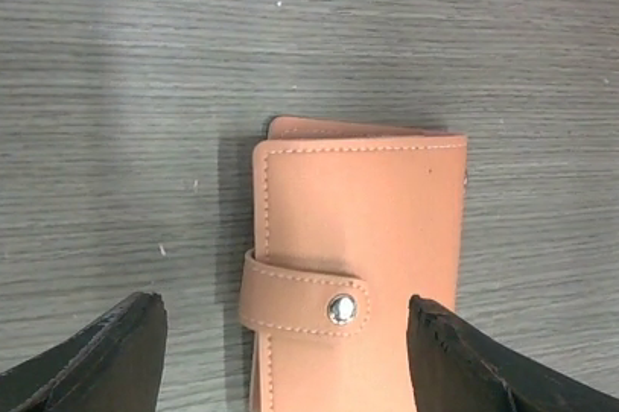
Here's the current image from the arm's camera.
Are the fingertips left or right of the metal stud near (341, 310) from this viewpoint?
left

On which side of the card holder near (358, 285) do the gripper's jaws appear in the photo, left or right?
left

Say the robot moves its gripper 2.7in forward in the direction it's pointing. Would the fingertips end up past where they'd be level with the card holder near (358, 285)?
yes

